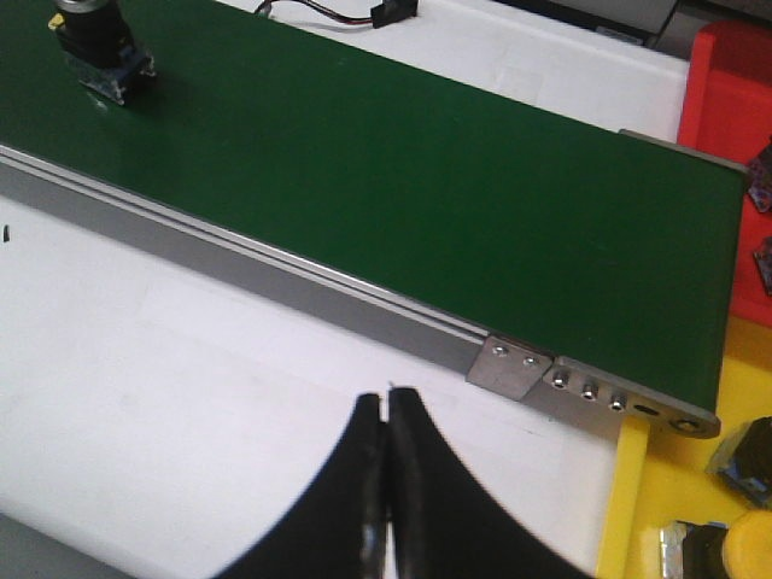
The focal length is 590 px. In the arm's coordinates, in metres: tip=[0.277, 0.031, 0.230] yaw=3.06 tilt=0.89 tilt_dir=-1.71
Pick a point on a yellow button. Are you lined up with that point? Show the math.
Yellow button: at (746, 551)
Going straight down, the gripper lands at: (365, 553)
Offset right in the image ≈ 0.152 m
Offset up in the image ≈ -0.007 m
Image right, in the arm's axes = (cos(yaw), sin(yaw)) = (cos(3.06), sin(3.06)) = (-0.997, 0.082)
Image up, in the arm's axes = (-sin(yaw), cos(yaw)) = (-0.082, -0.997)
Move = offset right * image right + offset up * image up = 0.152 * (-0.997, 0.082) + (-0.007) * (-0.082, -0.997) = (-0.151, 0.019) m
New position = tip + move = (0.277, 0.031) + (-0.151, 0.019) = (0.126, 0.050) m
Distance to move = sqrt((-0.151)^2 + 0.019^2) = 0.152 m
Lined up (within 0.02 m)? 0.152 >= 0.02, so no
